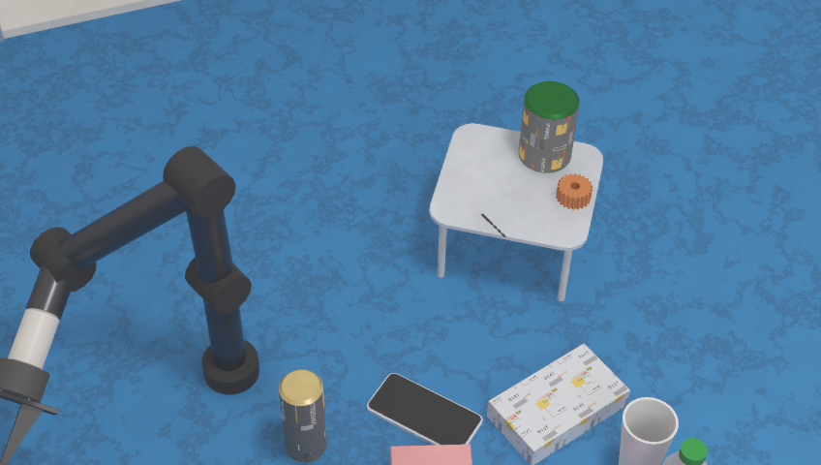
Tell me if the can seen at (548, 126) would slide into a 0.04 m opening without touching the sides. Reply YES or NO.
NO
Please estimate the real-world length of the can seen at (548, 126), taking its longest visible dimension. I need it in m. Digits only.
0.12
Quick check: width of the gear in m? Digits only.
0.05
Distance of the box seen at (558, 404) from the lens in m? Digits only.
1.66
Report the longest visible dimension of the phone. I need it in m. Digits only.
0.14
